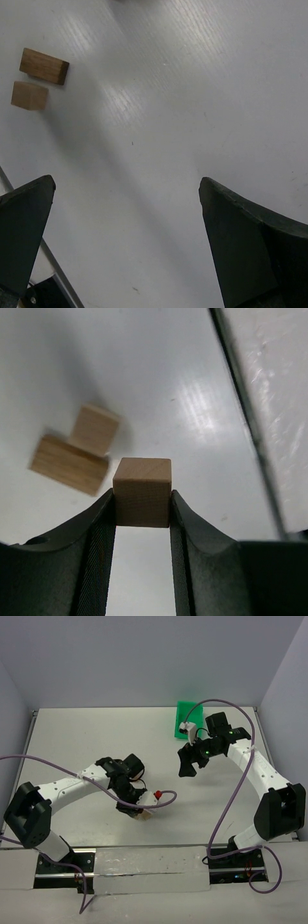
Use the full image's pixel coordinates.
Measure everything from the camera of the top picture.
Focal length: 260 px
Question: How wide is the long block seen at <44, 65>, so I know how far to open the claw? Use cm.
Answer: Around 3.1 cm

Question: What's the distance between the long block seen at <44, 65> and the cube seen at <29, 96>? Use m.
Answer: Around 0.041 m

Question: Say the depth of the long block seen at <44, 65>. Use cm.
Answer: Around 31.3 cm

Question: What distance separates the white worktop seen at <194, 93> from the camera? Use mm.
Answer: Around 278 mm

